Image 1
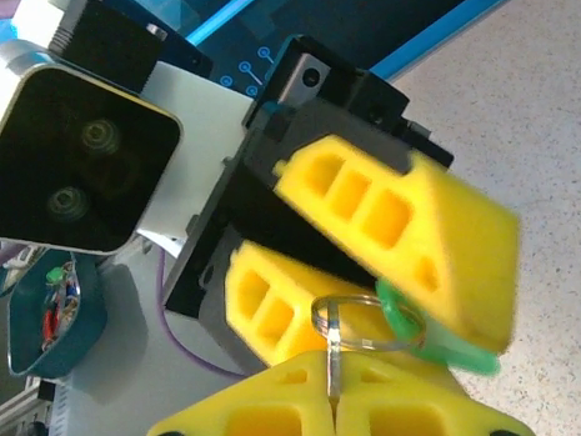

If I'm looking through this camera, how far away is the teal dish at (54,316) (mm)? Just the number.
901
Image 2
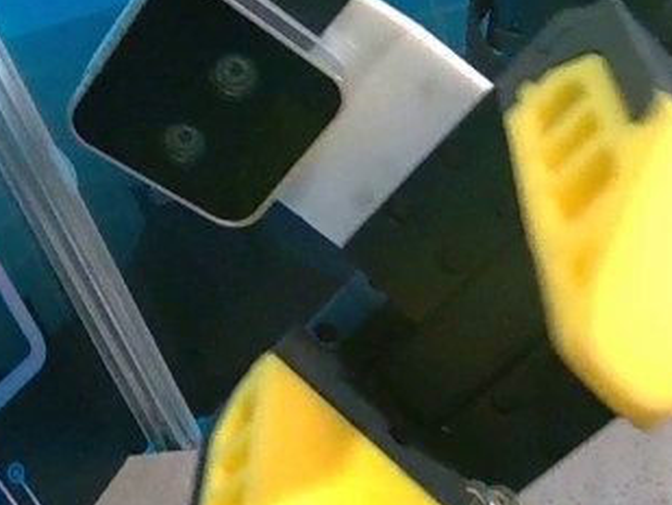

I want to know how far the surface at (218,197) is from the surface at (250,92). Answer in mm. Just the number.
23
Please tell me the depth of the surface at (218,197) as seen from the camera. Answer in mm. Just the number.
178
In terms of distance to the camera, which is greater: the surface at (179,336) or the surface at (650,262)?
surface at (179,336)
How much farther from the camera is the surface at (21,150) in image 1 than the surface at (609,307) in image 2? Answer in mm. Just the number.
24
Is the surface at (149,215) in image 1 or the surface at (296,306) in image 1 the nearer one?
surface at (296,306) in image 1
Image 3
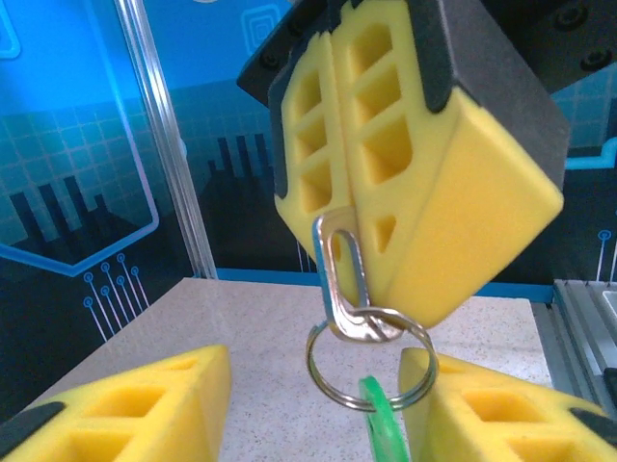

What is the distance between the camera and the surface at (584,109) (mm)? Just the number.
527
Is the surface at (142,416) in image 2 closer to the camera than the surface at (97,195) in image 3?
Nope
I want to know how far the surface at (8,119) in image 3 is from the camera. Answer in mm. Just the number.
533
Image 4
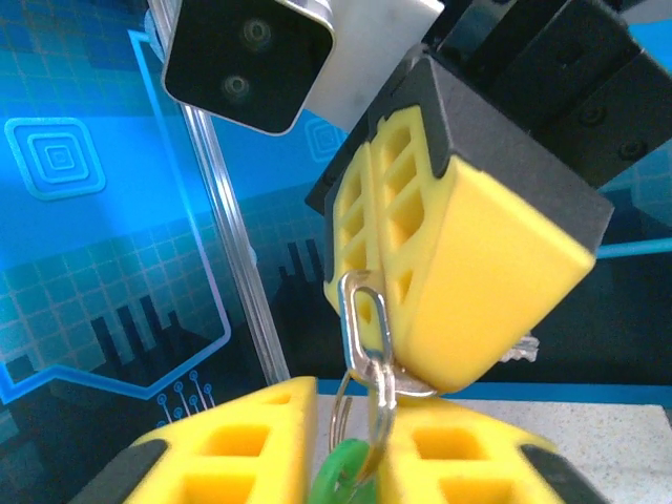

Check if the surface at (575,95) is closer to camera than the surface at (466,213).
Nope
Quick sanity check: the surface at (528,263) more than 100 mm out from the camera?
Nope
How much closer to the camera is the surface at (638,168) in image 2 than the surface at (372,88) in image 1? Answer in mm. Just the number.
58
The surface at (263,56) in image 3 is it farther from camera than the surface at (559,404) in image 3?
Yep
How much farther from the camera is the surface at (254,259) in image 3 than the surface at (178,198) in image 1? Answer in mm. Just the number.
700
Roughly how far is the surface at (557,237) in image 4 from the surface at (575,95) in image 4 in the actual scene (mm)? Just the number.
55
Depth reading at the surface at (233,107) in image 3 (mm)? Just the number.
725
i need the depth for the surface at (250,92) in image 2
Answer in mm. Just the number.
167
